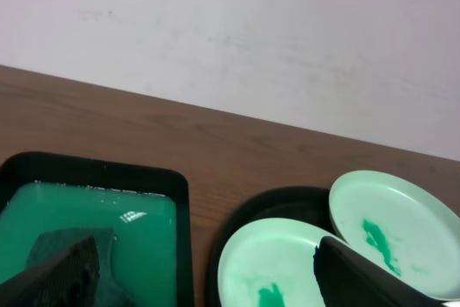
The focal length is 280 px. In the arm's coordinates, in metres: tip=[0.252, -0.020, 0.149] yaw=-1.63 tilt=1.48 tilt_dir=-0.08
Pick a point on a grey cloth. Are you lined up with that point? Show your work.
Grey cloth: pixel (53, 241)
Where the gripper would land if lowered vertically: below the picture
Gap right in the picture ≈ -0.098 m
Gap up in the picture ≈ 0.094 m
Picture right, in the arm's axes = (cos(yaw), sin(yaw)) = (cos(-1.63), sin(-1.63)) = (-0.059, -0.998)
Picture up, in the arm's axes = (-sin(yaw), cos(yaw)) = (0.998, -0.059)
Move = gap right × picture right + gap up × picture up = -0.098 × (-0.059, -0.998) + 0.094 × (0.998, -0.059) = (0.100, 0.092) m
New position = tip + move = (0.252, -0.020) + (0.100, 0.092) = (0.352, 0.072) m
Distance to move = √(0.100² + 0.092²) = 0.136 m
Lined up (within 0.02 m)? 0.136 ≥ 0.02, so no
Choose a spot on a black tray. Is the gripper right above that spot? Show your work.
Black tray: pixel (28, 167)
Where the gripper would land if lowered vertically: below the picture
Gap right in the picture ≈ -0.164 m
Gap up in the picture ≈ 0.183 m
Picture right, in the arm's axes = (cos(yaw), sin(yaw)) = (cos(-1.63), sin(-1.63)) = (-0.059, -0.998)
Picture up, in the arm's axes = (-sin(yaw), cos(yaw)) = (0.998, -0.059)
Move = gap right × picture right + gap up × picture up = -0.164 × (-0.059, -0.998) + 0.183 × (0.998, -0.059) = (0.192, 0.153) m
New position = tip + move = (0.252, -0.020) + (0.192, 0.153) = (0.444, 0.133) m
Distance to move = √(0.192² + 0.153²) = 0.246 m
Lined up (within 0.02 m)? 0.246 ≥ 0.02, so no
